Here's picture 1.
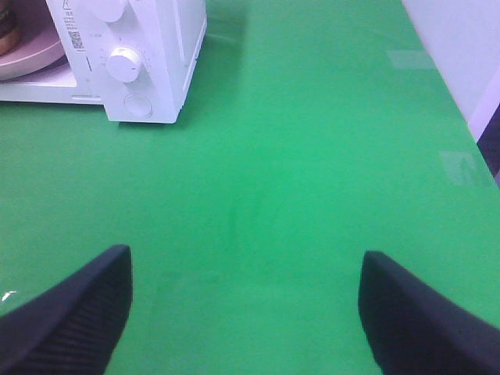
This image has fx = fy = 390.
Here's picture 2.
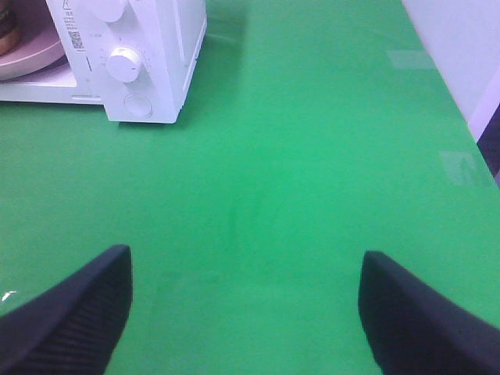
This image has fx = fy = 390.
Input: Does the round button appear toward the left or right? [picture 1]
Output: Left.
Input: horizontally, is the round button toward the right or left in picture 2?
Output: Left.
